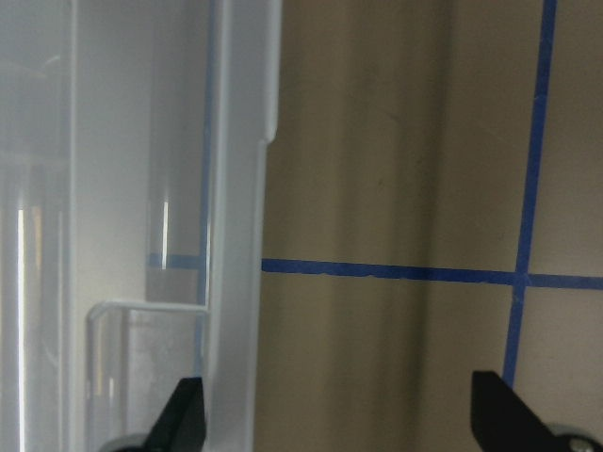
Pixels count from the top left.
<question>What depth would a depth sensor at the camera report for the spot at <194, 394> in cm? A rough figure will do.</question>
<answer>13</answer>
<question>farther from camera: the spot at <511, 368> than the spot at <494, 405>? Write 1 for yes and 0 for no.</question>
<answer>1</answer>
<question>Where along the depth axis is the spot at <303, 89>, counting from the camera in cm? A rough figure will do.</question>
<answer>31</answer>
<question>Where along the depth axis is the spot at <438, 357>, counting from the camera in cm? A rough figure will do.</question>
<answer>34</answer>
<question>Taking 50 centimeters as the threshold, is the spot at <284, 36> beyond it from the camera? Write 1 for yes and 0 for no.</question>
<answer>0</answer>
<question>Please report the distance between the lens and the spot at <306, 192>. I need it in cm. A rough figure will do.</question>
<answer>32</answer>
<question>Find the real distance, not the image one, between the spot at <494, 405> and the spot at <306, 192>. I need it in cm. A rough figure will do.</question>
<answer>21</answer>
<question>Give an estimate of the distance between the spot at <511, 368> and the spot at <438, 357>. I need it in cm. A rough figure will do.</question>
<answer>6</answer>
